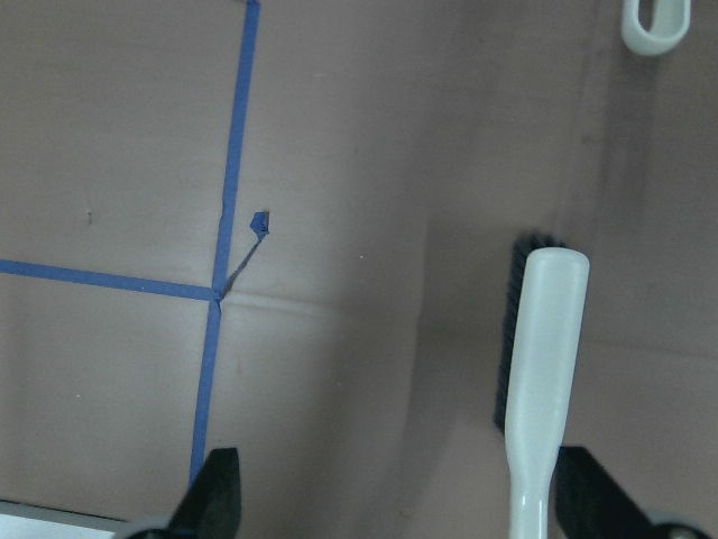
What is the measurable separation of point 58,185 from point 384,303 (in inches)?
9.45

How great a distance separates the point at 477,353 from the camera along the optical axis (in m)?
0.359

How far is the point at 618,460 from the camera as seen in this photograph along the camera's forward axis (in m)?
0.364

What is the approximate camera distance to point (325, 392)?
0.366 m

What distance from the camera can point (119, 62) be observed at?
35.3 cm

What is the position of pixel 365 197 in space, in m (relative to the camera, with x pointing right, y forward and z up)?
(0.002, 0.355, 0.051)

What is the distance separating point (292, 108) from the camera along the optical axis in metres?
0.352

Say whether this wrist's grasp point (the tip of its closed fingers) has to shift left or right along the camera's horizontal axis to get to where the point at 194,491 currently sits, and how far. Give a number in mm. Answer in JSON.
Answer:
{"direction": "left", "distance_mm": 51}

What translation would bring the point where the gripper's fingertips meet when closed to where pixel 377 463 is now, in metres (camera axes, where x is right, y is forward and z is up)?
(-0.001, 0.208, -0.078)

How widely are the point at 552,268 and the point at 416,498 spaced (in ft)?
0.614

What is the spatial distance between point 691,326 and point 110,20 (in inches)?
17.59

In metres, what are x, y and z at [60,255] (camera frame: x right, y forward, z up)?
(-0.212, 0.364, 0.011)

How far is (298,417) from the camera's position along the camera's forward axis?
0.368 meters

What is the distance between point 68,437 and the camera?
374mm

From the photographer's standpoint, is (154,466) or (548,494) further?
(154,466)

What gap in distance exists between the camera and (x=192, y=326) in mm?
366

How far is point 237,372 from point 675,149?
335 mm

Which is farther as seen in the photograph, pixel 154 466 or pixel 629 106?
pixel 154 466

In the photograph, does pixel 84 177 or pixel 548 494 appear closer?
pixel 548 494

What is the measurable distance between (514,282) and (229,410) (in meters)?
0.218

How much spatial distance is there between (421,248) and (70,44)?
27.7 centimetres

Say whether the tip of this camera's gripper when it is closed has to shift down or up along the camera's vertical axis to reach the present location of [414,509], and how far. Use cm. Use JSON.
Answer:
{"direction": "down", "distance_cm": 11.1}

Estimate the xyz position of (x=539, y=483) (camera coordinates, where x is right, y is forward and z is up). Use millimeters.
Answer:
(112, 329, -134)

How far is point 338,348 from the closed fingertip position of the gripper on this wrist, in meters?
0.205

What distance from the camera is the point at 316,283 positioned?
36.1 cm
